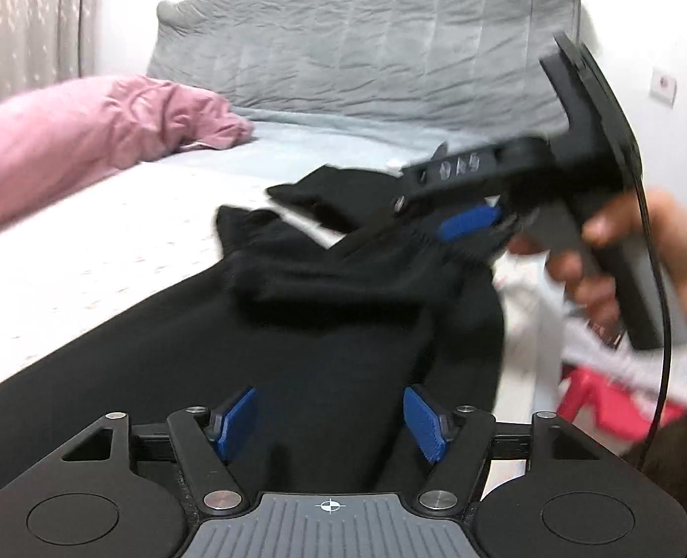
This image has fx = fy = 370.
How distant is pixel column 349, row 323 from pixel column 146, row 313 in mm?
141 millimetres
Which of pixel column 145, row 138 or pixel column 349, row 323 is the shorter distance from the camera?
pixel column 349, row 323
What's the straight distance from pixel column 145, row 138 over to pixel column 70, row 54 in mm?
1768 millimetres
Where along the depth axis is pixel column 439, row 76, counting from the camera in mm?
828 millimetres
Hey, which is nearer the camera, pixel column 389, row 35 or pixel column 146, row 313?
pixel column 146, row 313
